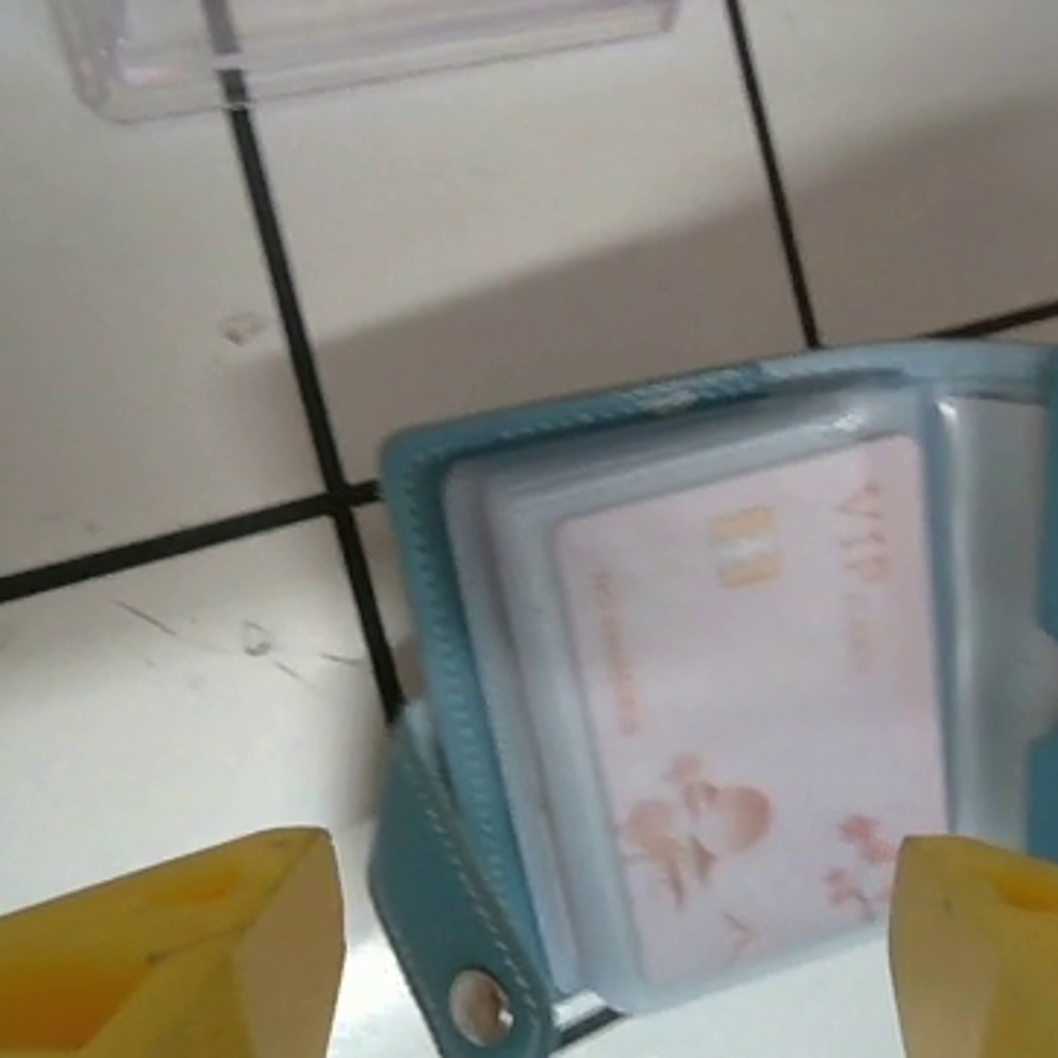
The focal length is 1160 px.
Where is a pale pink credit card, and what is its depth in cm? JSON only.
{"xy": [753, 622], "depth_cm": 16.8}
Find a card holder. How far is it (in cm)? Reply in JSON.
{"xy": [526, 817], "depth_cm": 17.3}
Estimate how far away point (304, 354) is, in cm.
18.5
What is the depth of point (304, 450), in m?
0.184
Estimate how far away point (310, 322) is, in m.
0.185
